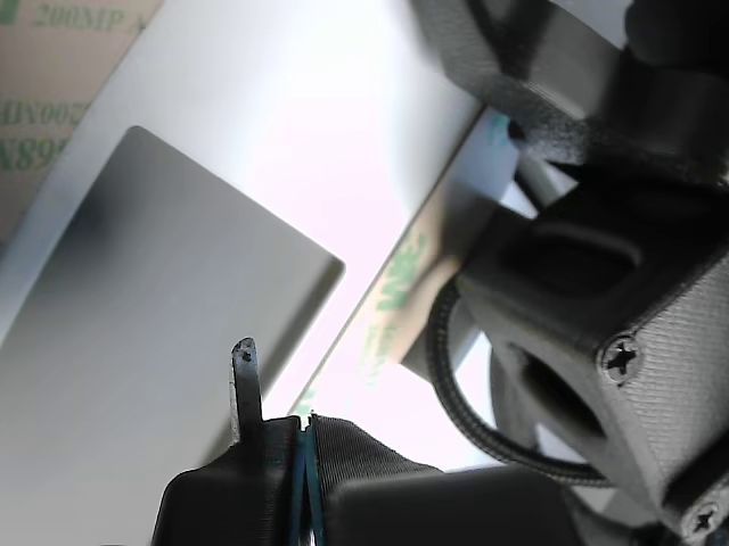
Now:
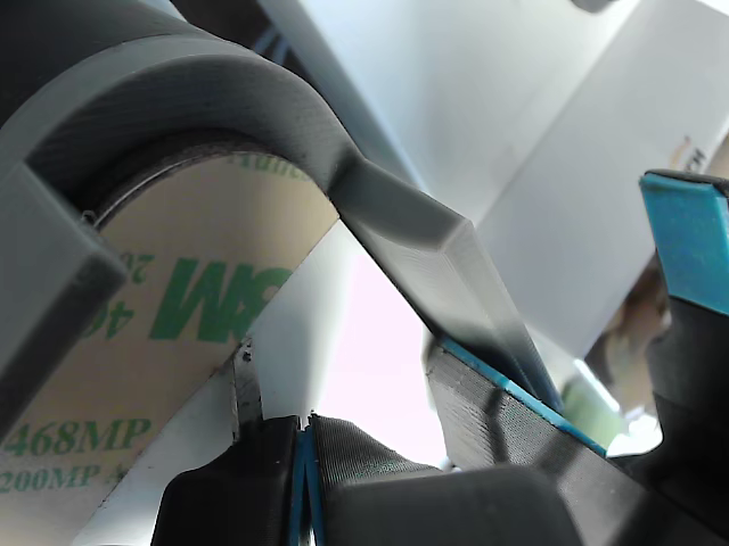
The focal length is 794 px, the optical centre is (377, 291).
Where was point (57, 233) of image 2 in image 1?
out of view
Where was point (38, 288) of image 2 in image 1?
out of view
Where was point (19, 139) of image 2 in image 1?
out of view
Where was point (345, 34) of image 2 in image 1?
out of view
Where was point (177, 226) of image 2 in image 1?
out of view
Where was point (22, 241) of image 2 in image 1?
out of view
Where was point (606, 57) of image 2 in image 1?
out of view
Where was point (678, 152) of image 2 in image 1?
out of view
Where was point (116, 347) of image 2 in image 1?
out of view
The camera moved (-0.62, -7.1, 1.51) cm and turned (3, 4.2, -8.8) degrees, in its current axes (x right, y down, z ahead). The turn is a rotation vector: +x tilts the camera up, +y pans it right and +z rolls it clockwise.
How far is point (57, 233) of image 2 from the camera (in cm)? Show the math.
Same point in image 1: out of view, so can't triangulate
Depth ≈ 7.0 cm
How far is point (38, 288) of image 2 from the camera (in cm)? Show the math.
Same point in image 1: out of view, so can't triangulate
Depth ≈ 6.7 cm
